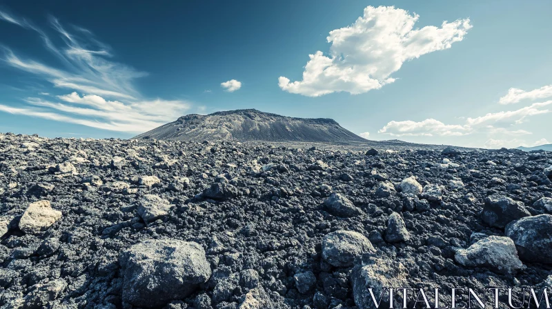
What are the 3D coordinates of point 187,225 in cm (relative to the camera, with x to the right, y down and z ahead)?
(-170, 137, 414)

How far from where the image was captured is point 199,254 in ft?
10.7

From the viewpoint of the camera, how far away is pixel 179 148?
438 inches

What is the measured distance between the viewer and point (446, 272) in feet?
10.1

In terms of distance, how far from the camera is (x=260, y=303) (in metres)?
2.67

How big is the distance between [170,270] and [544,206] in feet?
21.4

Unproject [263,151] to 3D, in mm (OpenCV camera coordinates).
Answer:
(-715, -174, 12102)

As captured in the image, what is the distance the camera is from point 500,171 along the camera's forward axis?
6.12 meters

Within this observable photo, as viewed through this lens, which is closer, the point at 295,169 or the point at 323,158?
the point at 295,169

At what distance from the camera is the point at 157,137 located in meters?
57.7

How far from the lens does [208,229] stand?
4.05 metres

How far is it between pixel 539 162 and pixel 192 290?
10.3 meters

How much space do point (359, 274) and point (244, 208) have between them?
2668mm

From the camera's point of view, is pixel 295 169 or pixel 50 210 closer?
pixel 50 210

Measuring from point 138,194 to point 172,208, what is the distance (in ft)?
4.76

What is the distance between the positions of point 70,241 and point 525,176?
10138 mm

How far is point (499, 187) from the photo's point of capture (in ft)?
17.0

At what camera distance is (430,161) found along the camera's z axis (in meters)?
7.91

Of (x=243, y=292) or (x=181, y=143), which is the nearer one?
(x=243, y=292)

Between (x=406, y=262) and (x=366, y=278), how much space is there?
2.91ft

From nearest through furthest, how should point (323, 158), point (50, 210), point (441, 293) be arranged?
point (441, 293)
point (50, 210)
point (323, 158)

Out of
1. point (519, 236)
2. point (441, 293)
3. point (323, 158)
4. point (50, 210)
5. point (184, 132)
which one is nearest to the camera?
point (441, 293)

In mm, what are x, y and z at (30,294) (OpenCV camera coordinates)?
(-3014, 1712, 2646)
